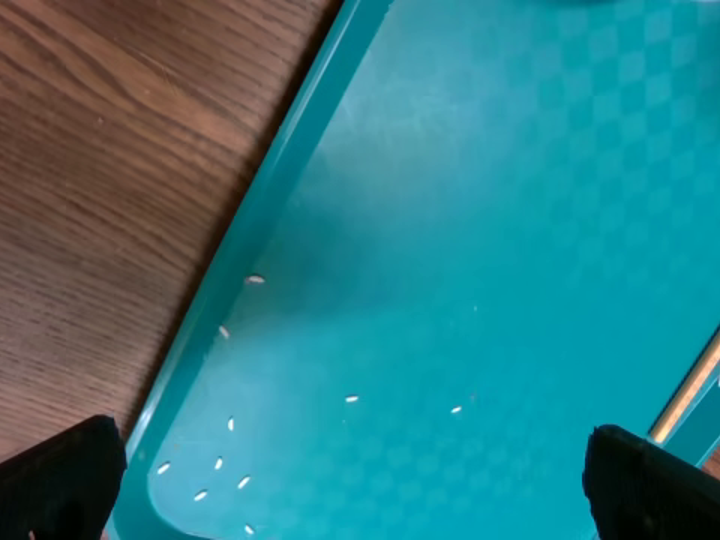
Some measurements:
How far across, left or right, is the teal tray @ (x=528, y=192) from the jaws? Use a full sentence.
The TCP must translate sideways to align with the teal tray @ (x=528, y=192), by 7.5 centimeters right.
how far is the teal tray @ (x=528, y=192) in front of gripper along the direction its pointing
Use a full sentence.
In the gripper's forward direction, the gap from the tips to the teal tray @ (x=528, y=192) measures 13.3 centimeters.
